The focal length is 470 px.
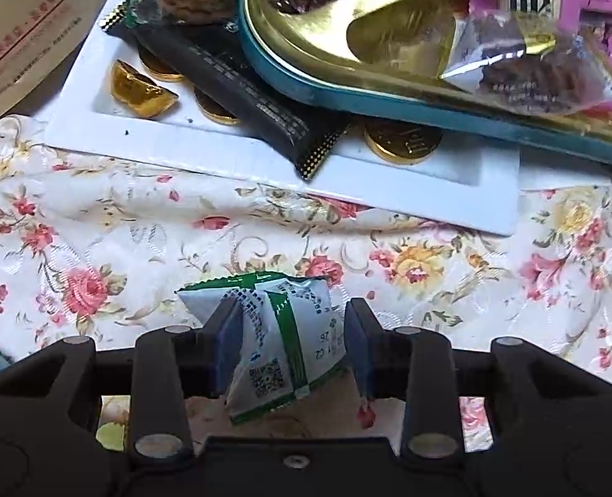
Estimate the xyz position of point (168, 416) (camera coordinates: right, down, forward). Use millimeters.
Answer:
(-22, 28, 71)

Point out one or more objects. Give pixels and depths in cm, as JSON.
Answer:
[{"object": "green-and-white sachet", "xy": [276, 343], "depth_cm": 16.3}, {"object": "gold tin tray", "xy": [357, 76], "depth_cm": 16.0}]

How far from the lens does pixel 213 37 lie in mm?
195

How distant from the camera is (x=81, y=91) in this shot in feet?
0.649

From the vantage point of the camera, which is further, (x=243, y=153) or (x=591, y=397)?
(x=243, y=153)

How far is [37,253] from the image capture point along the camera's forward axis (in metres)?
0.193

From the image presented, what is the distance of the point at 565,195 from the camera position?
0.200 metres

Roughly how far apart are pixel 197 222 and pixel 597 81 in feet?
0.556

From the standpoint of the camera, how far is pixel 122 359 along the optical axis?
0.314ft

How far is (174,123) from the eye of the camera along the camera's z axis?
0.208 m

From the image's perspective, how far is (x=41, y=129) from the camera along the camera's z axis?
19.6cm

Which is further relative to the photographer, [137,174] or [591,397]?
[137,174]

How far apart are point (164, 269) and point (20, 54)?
129 mm

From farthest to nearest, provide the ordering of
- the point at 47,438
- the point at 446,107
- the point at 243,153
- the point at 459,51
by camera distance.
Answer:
the point at 243,153, the point at 446,107, the point at 459,51, the point at 47,438

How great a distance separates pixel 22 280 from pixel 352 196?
6.22 inches

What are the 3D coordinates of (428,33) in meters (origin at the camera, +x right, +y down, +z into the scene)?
(0.051, -0.086, 0.170)

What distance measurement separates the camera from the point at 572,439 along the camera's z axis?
0.058 metres

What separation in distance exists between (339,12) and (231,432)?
0.567 ft
